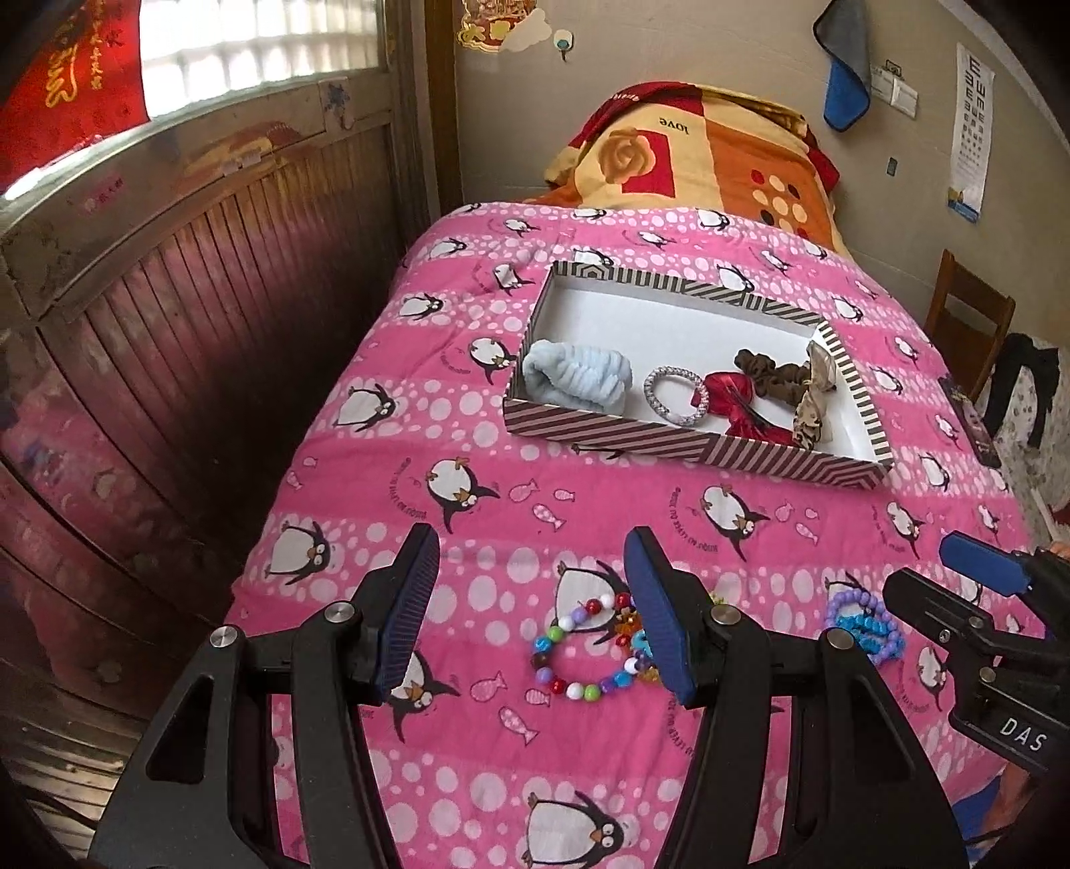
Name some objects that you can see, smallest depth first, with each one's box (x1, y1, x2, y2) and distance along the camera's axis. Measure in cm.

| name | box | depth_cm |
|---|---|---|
| colorful beaded bracelet | [531, 593, 658, 703] | 19.2 |
| striped cardboard box | [503, 261, 893, 489] | 28.8 |
| red hair bow | [691, 372, 794, 445] | 31.1 |
| brown scrunchie | [734, 349, 811, 408] | 33.2 |
| orange blanket | [534, 82, 849, 255] | 55.4 |

